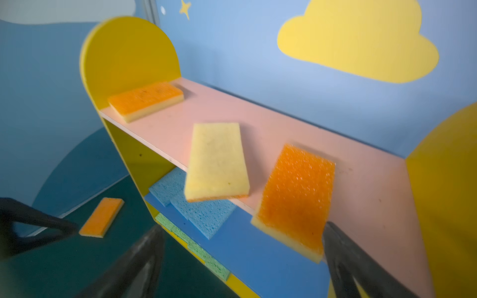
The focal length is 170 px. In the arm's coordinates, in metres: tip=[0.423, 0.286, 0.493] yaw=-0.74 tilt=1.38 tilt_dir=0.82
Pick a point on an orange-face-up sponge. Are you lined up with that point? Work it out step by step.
Orange-face-up sponge: at (290, 216)
Going straight down, the gripper lands at: (233, 277)
Offset right in the picture: about 0.053 m
Offset up in the picture: about 0.039 m
Picture right, in the arm's axes = (cos(yaw), sin(yaw)) = (cos(-0.74), sin(-0.74)) = (0.738, -0.674)
Picture up, in the arm's axes = (-sin(yaw), cos(yaw)) = (0.674, 0.738)
Move = offset right * picture right + offset up * picture up = 0.053 * (0.738, -0.674) + 0.039 * (0.674, 0.738) = (0.065, -0.007) m
New position = tip + move = (0.423, 0.286) + (0.065, -0.007) = (0.488, 0.279) m
Length of the move = sqrt(0.065^2 + (-0.007)^2) = 0.065 m
Lined up (within 0.02 m)? 0.065 >= 0.02, so no
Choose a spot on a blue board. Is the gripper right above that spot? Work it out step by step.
Blue board: at (274, 270)
Going straight down, the gripper lands at: (233, 277)
Offset right in the picture: about 0.094 m
Offset up in the picture: about 0.078 m
Picture right, in the arm's axes = (cos(yaw), sin(yaw)) = (cos(-0.74), sin(-0.74)) = (0.738, -0.674)
Picture up, in the arm's axes = (-sin(yaw), cos(yaw)) = (0.674, 0.738)
Move = offset right * picture right + offset up * picture up = 0.094 * (0.738, -0.674) + 0.078 * (0.674, 0.738) = (0.122, -0.006) m
New position = tip + move = (0.423, 0.286) + (0.122, -0.006) = (0.545, 0.280) m
Length of the move = sqrt(0.122^2 + (-0.006)^2) = 0.122 m
Lined up (within 0.02 m)? 0.122 >= 0.02, so no
